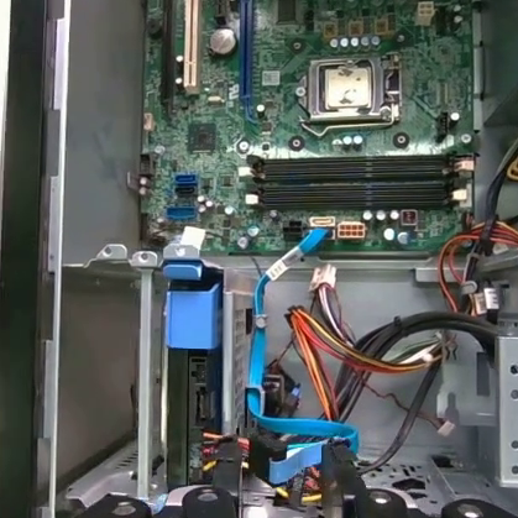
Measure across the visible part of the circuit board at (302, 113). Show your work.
Real size ≈ 24.6 cm
Edge pixels: (145, 113), (472, 113)
Size in the image = 472 - 145 = 327 px
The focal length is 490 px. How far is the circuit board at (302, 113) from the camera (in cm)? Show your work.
Distance = focal length · real size / size in the image = 490 · 24.6 / 327 = 36.9 cm
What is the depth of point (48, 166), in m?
0.232
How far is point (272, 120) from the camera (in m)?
0.374
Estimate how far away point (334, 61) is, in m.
0.365
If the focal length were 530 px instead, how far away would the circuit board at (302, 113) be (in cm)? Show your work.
Distance = focal length · real size / size in the image = 530 · 24.6 / 327 = 39.9 cm
